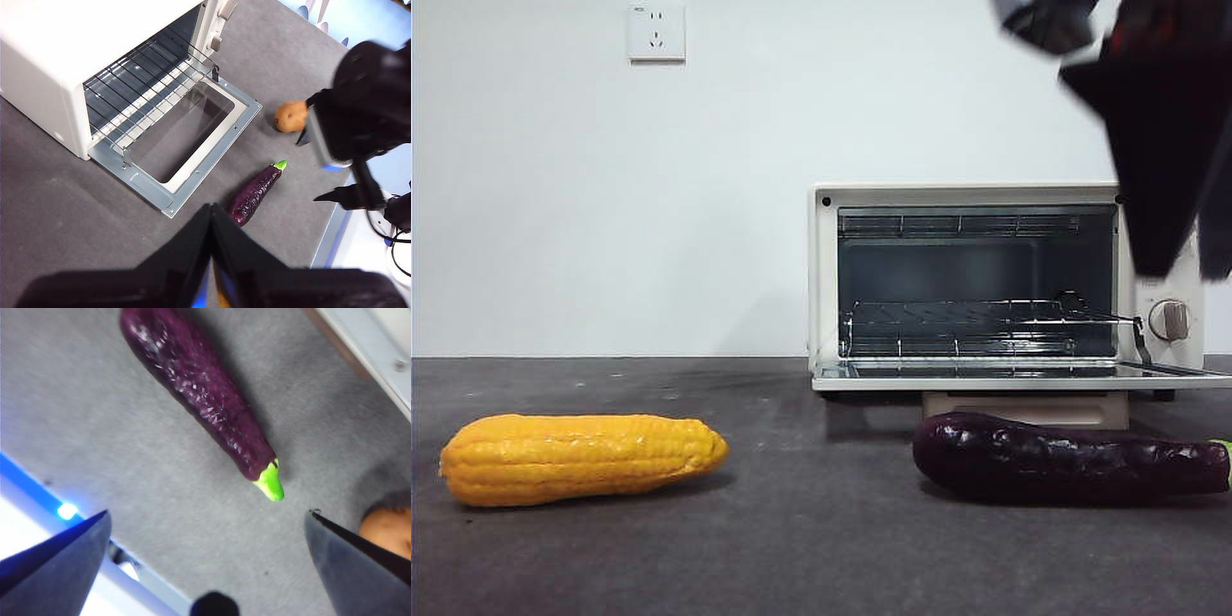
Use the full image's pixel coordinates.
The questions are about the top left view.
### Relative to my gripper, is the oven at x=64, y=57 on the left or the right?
Left

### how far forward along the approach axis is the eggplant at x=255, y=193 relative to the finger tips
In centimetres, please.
33 cm

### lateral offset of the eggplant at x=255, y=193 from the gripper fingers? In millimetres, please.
75 mm right

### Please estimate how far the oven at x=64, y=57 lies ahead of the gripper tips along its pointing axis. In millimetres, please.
222 mm

